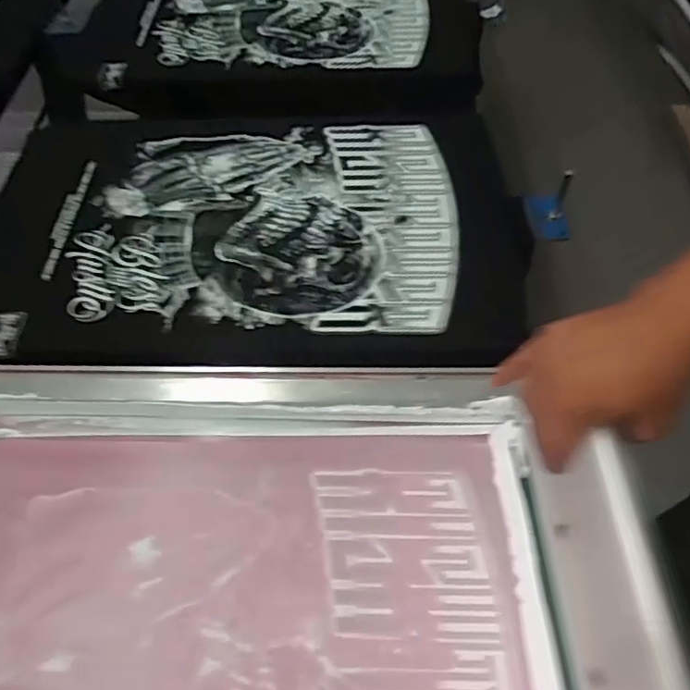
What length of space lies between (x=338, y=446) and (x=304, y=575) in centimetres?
11.7

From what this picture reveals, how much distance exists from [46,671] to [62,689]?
19 millimetres

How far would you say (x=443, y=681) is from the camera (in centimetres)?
41.5

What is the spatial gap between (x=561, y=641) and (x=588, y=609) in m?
0.038

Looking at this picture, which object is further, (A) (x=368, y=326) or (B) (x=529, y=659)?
(A) (x=368, y=326)

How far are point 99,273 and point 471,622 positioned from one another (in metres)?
0.524

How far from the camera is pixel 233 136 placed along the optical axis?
802mm

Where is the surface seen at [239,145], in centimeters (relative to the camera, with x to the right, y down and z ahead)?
(-14.0, -26.3, 79.7)

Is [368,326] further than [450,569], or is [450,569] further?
[368,326]

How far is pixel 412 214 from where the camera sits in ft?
2.334

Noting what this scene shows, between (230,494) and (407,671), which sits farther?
(230,494)

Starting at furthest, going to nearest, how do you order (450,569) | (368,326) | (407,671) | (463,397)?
(368,326)
(463,397)
(450,569)
(407,671)

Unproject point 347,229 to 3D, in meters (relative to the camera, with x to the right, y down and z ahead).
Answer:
(0.003, -0.134, 0.699)

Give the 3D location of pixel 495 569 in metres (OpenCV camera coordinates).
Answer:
(0.119, 0.179, 0.461)

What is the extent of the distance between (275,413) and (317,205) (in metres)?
0.294

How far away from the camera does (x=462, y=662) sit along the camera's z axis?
42.2cm

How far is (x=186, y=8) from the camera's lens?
3.354ft

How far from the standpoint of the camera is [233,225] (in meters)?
0.711

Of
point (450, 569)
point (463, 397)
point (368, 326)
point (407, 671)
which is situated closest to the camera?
point (407, 671)

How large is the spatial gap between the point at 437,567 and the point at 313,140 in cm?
57.1

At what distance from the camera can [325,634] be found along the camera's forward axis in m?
0.436

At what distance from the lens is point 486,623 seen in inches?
17.23

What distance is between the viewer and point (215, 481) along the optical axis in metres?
0.508
